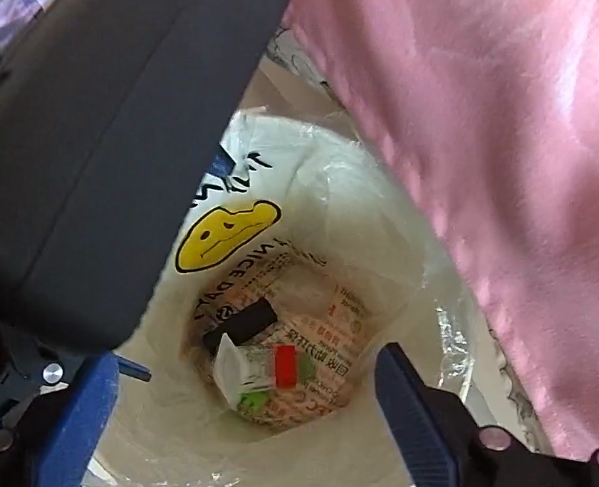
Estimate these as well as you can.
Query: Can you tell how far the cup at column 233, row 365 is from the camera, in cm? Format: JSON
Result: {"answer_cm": 47.0}
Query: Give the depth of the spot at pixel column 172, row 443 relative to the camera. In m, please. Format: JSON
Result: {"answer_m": 0.267}
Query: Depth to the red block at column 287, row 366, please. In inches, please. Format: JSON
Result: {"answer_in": 19.1}
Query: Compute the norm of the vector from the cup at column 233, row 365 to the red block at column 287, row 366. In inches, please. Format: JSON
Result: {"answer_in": 2.4}
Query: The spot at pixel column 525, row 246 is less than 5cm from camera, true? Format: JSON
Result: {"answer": false}
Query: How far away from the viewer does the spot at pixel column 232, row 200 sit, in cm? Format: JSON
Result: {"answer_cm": 34.7}
